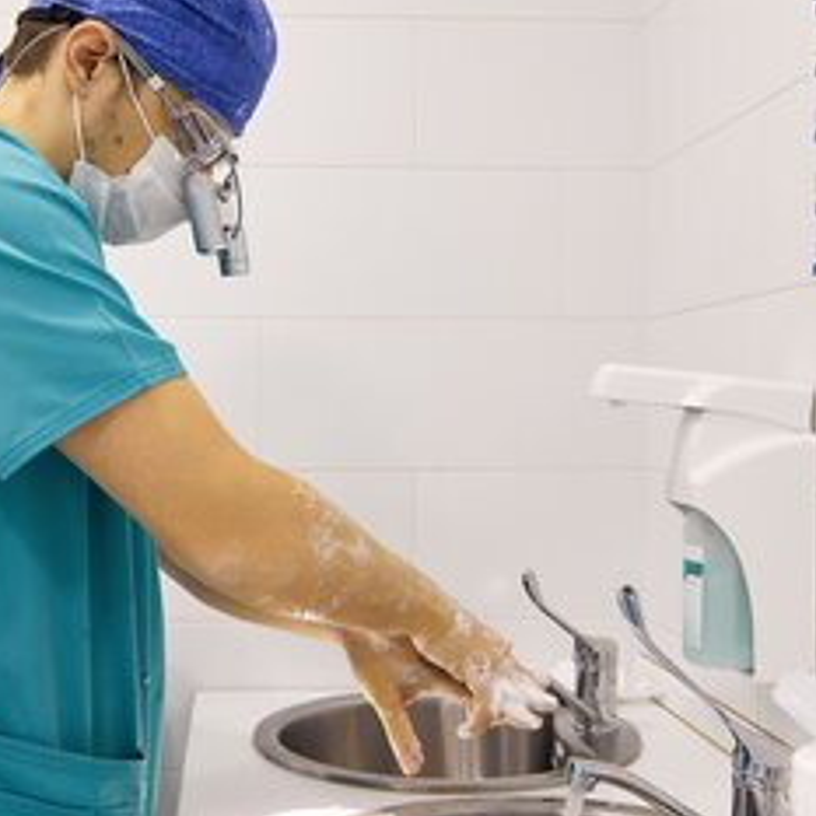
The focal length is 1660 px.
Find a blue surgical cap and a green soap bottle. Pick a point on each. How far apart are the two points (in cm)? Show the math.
Blue surgical cap: pixel (166, 5), depth ≈ 129.2 cm
Green soap bottle: pixel (712, 597), depth ≈ 139.3 cm
Gap across the image ≈ 65.8 cm
Depth gap = 139.3 − 129.2 = 10.1 cm
Total distance = √(gap across the image² + depth gap²) = √(65.8² + 10.1²) = 66.6 cm
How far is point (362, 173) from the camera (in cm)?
193.2
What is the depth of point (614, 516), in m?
1.925
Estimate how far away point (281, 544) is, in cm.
110.3
